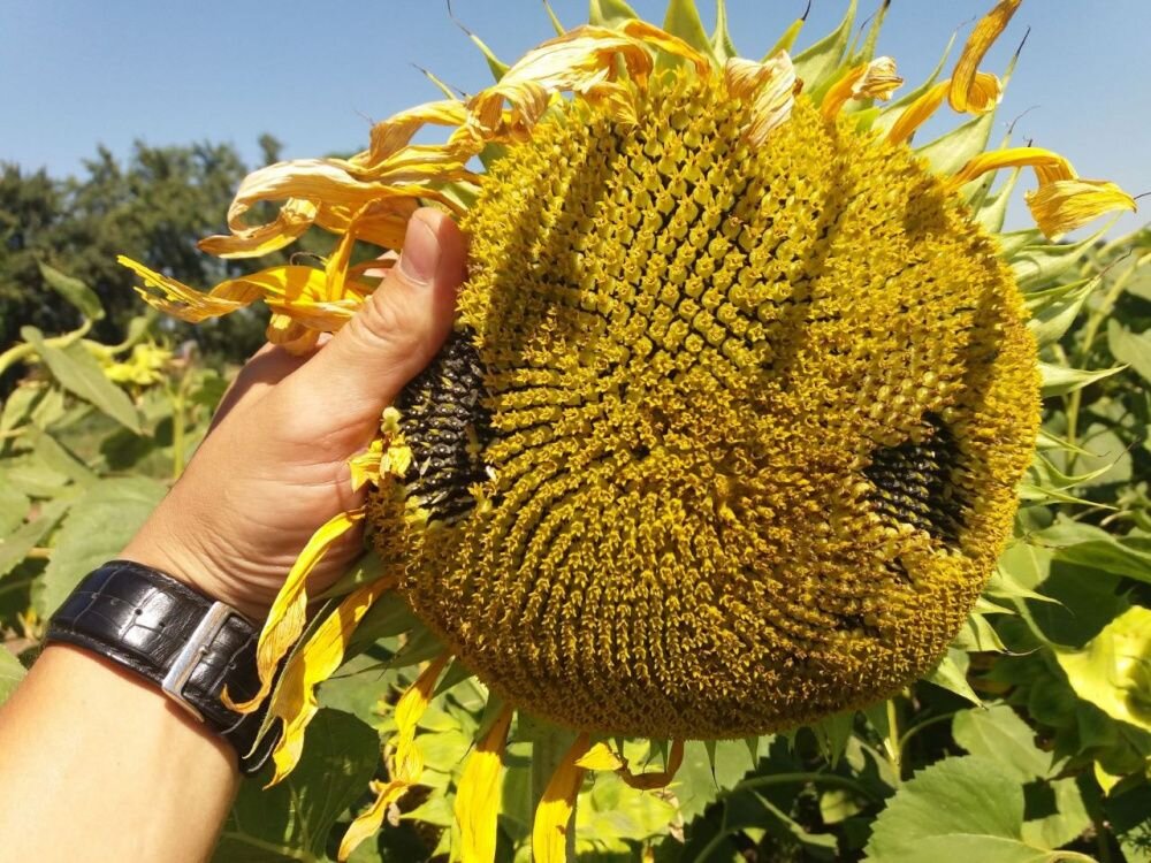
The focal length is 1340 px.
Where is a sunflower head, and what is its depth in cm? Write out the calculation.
Location: (709, 421)
Edge pixels: (539, 711), (879, 140)
Size in the image = √((879 - 539)² + (711 - 140)²) = 665 px
Physical size ≈ 14.8 cm
Distance from the camera = focal length · physical size / size in the image = 1340 · 14.8 / 665 = 29.8 cm
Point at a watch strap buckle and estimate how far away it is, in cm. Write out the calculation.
Location: (195, 655)
Edge pixels: (173, 700), (221, 602)
Size in the image = √((221 - 173)² + (700 - 602)²) = 109 px
Physical size ≈ 2.8 cm
Distance from the camera = focal length · physical size / size in the image = 1340 · 2.8 / 109 = 34.4 cm
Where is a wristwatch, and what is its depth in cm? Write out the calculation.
Location: (172, 646)
Edge pixels: (84, 579), (277, 726)
Size in the image = √((277 - 84)² + (726 - 579)²) = 243 px
Physical size ≈ 6.3 cm
Distance from the camera = focal length · physical size / size in the image = 1340 · 6.3 / 243 = 34.7 cm
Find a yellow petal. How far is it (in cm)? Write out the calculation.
Location: (314, 673)
Edge pixels: (268, 784), (381, 579)
Size in the image = √((381 - 268)² + (784 - 579)²) = 234 px
Physical size ≈ 5.8 cm
Distance from the camera = focal length · physical size / size in the image = 1340 · 5.8 / 234 = 33.2 cm
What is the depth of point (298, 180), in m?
0.312
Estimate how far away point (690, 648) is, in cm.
30.0
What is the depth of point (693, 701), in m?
0.312
